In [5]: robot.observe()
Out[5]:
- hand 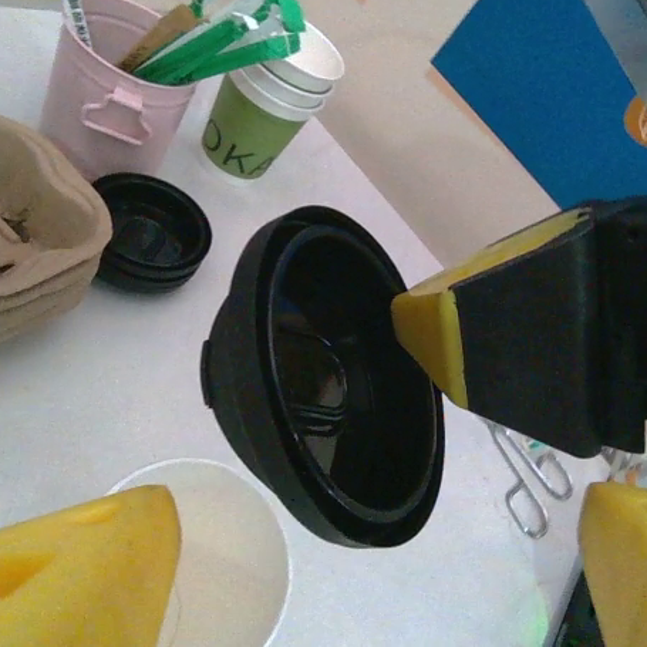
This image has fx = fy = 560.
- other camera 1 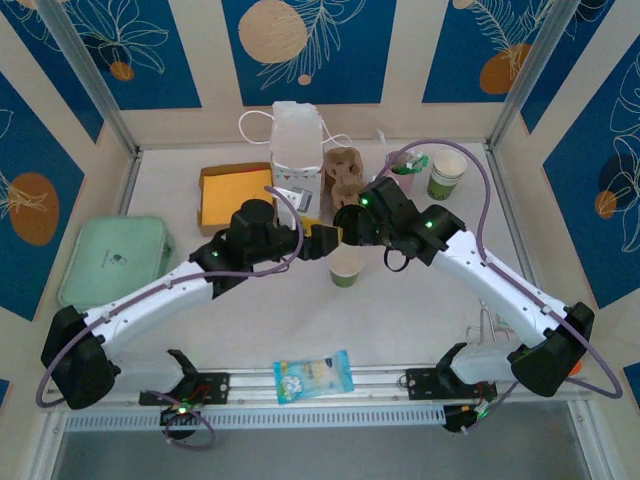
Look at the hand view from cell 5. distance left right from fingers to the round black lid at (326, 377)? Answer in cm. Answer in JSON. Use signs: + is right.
{"right_cm": -1.5}

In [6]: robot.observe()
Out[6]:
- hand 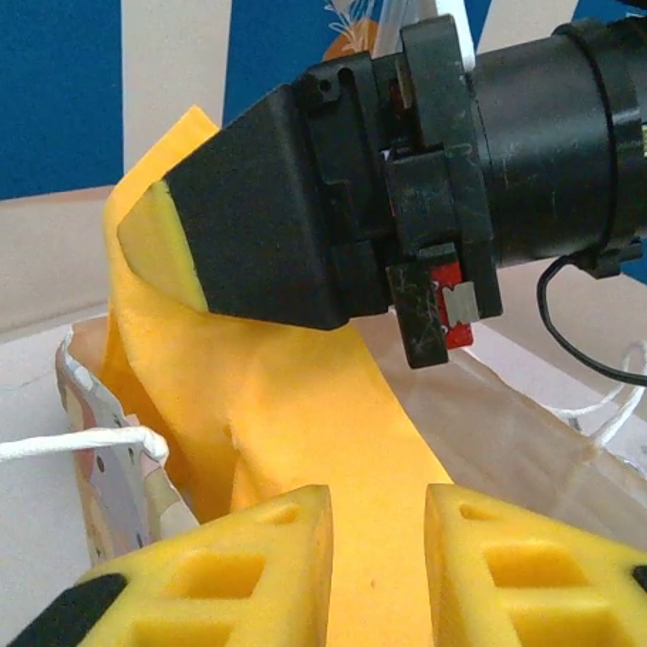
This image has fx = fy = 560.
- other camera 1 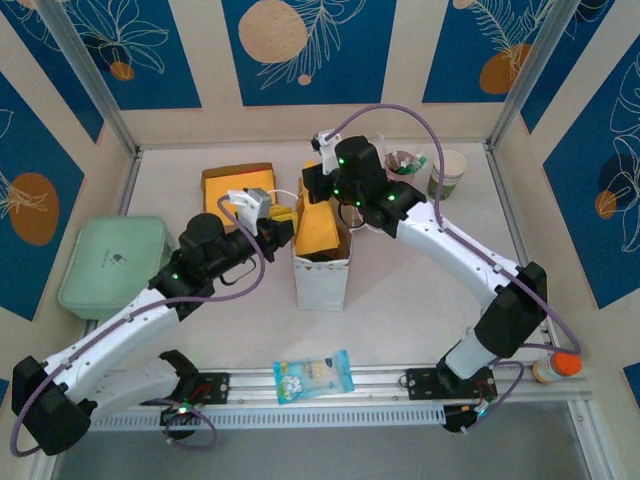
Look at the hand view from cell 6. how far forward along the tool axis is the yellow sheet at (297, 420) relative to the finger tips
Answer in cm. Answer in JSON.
{"value_cm": 6.5}

